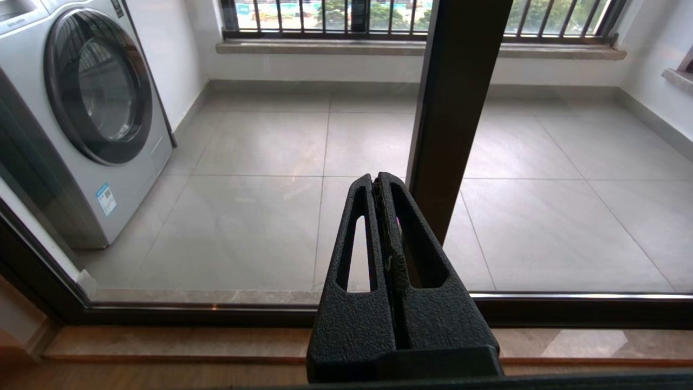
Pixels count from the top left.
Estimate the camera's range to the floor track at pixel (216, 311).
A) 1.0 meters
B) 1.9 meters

A

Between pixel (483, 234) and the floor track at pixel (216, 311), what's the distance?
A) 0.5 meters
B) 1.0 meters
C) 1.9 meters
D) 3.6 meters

B

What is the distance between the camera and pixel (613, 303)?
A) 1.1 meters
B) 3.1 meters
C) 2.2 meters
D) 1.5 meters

A

